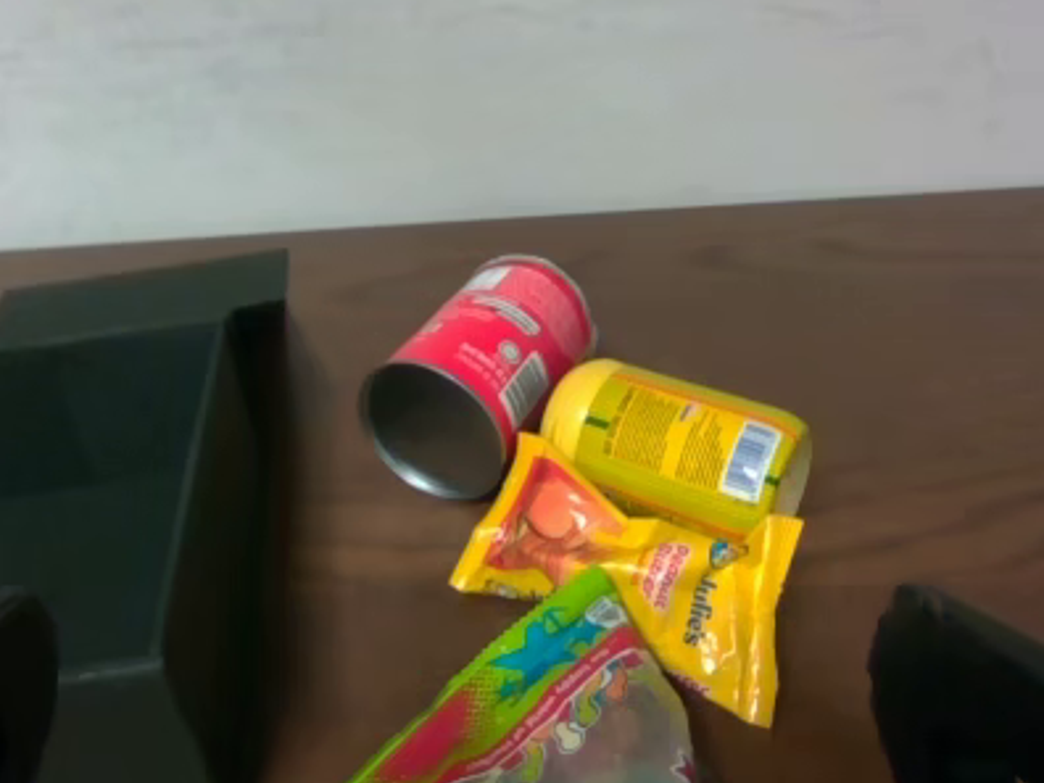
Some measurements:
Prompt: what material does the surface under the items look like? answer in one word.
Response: wood

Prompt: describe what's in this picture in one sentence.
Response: an open red can, a yellow container, a yellow julie's snack packet and a green-edged candy bag lie on a brown wooden surface next to a dark open box, with a pale wall behind.

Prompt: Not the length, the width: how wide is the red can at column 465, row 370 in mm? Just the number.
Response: 60

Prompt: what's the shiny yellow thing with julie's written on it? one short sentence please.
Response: it's a packet of julie's peanut butter snacks.

